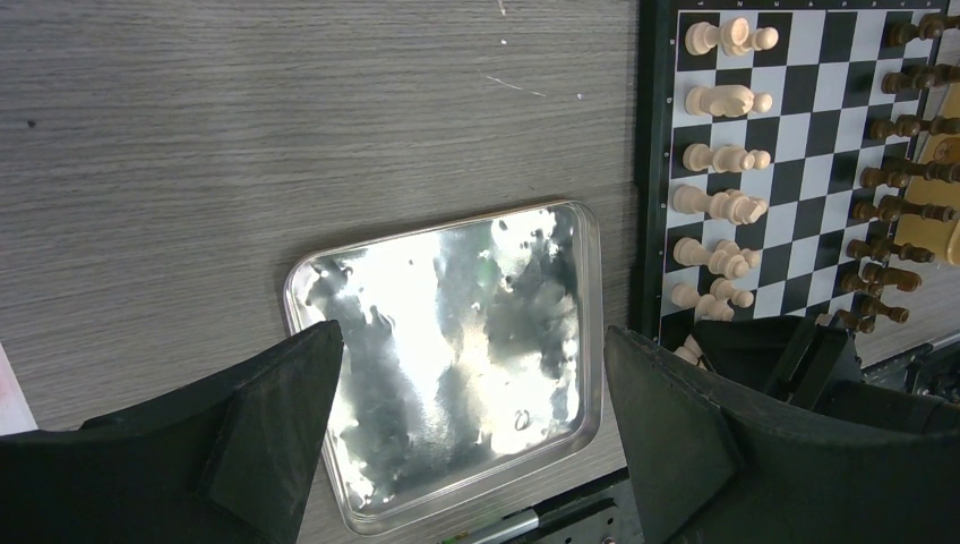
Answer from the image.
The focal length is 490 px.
On a round trip from its current spot to the dark pawn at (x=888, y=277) and back, does the gripper's outbound leg head left in the camera view?
Answer:
no
Moving sideways at a steady speed, the dark pawn would exit the picture quickest by heading which way, left or right?
Answer:
right
